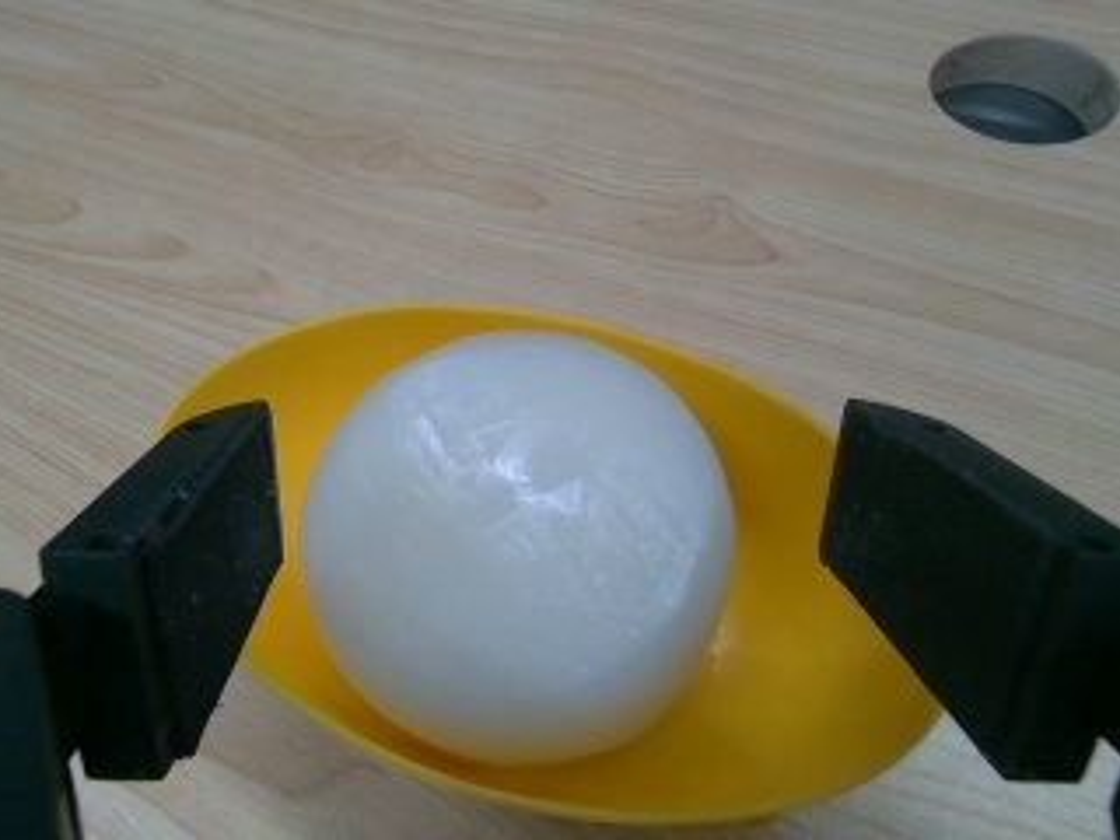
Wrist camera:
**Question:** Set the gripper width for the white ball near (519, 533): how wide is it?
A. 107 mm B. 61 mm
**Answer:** B

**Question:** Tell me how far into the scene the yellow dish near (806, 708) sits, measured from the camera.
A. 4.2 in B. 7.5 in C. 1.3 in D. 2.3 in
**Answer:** A

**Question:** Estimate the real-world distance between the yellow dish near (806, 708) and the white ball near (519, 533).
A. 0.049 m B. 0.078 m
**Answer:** A

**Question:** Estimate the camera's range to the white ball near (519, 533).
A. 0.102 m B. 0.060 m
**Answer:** A

